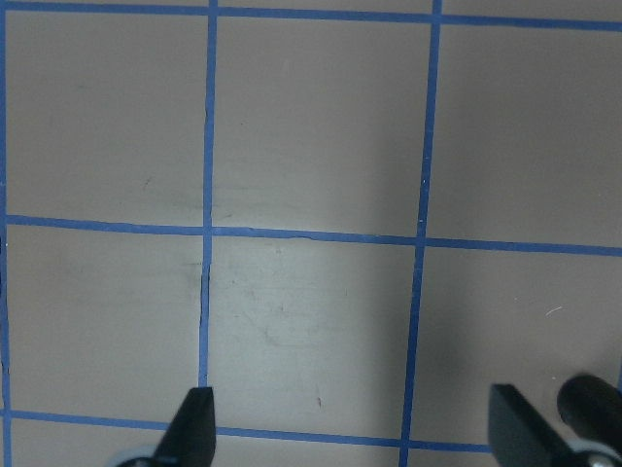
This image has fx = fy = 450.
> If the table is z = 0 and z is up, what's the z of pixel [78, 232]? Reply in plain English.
It's 0.0 centimeters up.
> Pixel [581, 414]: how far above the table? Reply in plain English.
It's 4.2 centimeters up.
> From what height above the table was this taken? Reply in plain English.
It's 50.2 centimeters up.
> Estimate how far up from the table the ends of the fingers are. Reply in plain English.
The drop is 34.8 centimeters.
